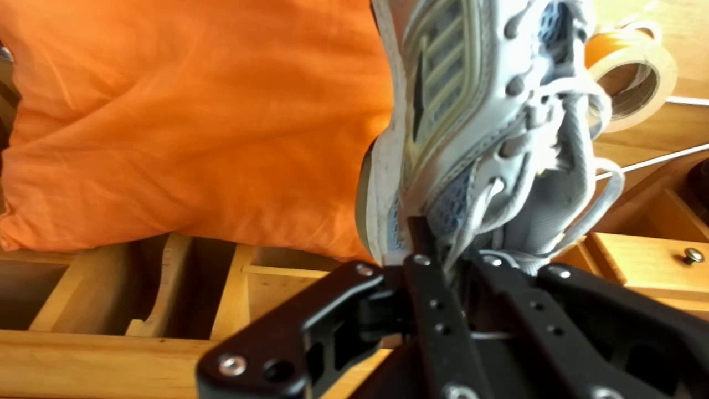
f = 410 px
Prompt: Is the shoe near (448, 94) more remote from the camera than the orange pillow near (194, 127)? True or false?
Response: false

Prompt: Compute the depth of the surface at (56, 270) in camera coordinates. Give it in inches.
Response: 15.1 inches

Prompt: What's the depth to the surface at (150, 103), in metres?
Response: 0.281 metres

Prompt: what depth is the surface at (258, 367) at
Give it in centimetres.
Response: 8.4 centimetres

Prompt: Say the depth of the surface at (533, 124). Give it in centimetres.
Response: 12.1 centimetres

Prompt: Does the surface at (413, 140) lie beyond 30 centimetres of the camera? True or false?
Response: false

